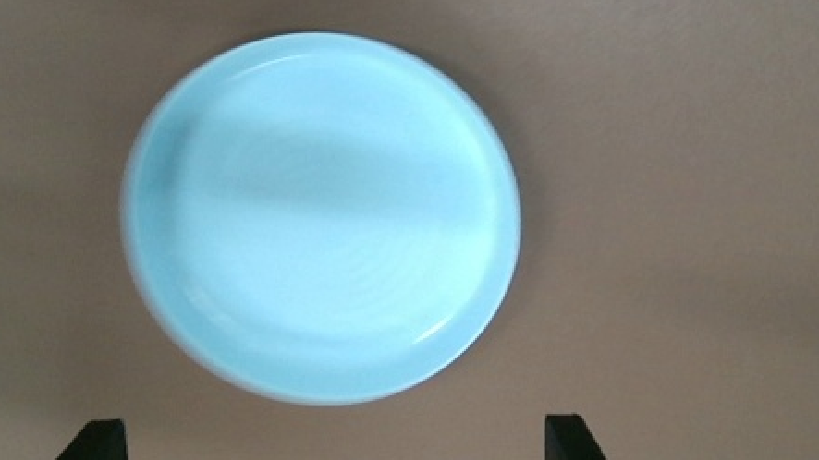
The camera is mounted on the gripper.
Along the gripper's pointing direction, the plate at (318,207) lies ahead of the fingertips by 19 cm.
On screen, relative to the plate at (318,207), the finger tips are lower.
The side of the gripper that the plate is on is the left.
